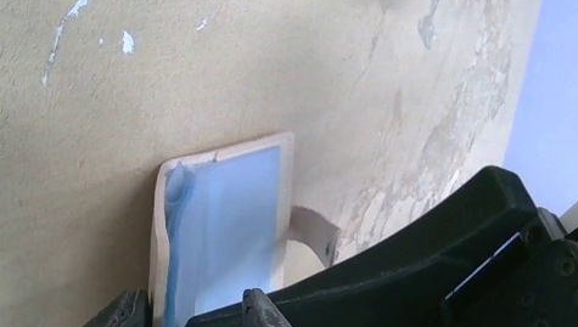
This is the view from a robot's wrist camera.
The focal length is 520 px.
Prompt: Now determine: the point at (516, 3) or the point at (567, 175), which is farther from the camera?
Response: point at (567, 175)

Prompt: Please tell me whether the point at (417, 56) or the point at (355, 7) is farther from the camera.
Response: point at (417, 56)

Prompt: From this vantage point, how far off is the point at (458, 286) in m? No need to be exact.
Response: 0.18

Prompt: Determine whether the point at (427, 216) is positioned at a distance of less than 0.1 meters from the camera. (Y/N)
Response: N

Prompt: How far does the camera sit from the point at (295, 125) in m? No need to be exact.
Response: 0.27

